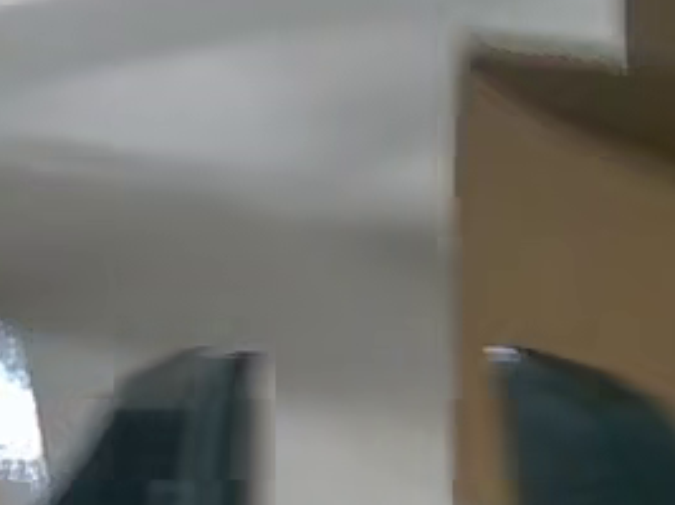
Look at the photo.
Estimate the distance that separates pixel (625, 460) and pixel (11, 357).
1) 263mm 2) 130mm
1)
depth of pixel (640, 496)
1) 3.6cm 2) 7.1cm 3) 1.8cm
2)
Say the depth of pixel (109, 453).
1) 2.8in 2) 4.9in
1)
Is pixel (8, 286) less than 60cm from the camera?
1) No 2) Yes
2)
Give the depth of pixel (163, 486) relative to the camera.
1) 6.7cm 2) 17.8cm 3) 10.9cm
1)
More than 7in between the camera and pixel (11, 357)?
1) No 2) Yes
2)
